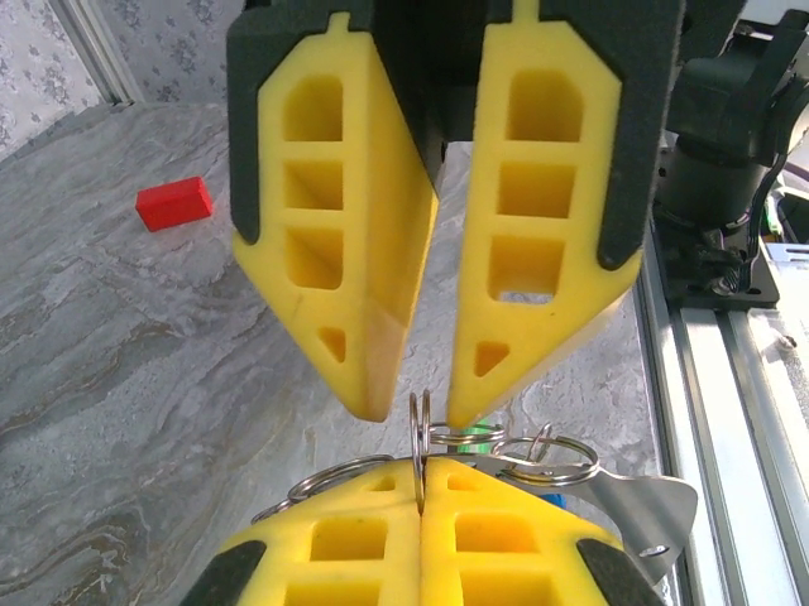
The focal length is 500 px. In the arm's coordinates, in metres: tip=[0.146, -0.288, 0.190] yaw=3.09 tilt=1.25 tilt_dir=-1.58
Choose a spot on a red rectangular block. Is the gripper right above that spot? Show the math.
Red rectangular block: at (170, 205)
Going straight down, the gripper lands: below the picture
Offset right in the picture ≈ -0.248 m
Offset up in the picture ≈ 0.348 m
Picture right, in the arm's axes = (cos(yaw), sin(yaw)) = (cos(3.09), sin(3.09)) = (-0.999, 0.052)
Picture up, in the arm's axes = (-sin(yaw), cos(yaw)) = (-0.052, -0.999)
Move = offset right * picture right + offset up * picture up = -0.248 * (-0.999, 0.052) + 0.348 * (-0.052, -0.999) = (0.230, -0.361) m
Goal = tip + move = (0.146, -0.288) + (0.230, -0.361) = (0.376, -0.649) m
Distance to move = sqrt(0.230^2 + (-0.361)^2) = 0.428 m
Lined up (within 0.02 m)? 0.428 >= 0.02, so no
